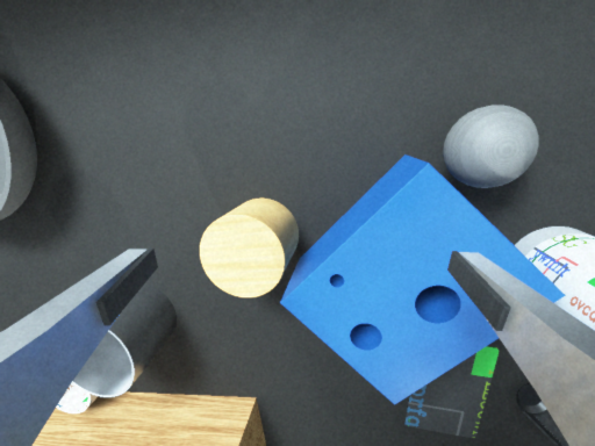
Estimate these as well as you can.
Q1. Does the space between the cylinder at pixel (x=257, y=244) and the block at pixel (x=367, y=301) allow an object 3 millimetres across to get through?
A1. Yes.

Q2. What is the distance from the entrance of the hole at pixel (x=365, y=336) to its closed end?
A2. 21 millimetres.

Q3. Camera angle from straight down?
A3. 19°.

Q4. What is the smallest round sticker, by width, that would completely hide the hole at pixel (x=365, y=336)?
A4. 17 millimetres.

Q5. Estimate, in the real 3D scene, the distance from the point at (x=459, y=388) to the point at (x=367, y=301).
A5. 143 millimetres.

